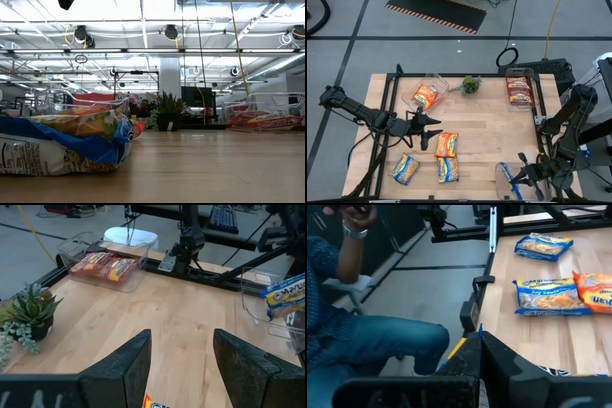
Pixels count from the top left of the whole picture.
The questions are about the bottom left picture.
[INFO] gripper advance to level with the blue-and-yellow noodle packet near (298, 292) (inches): 9.2
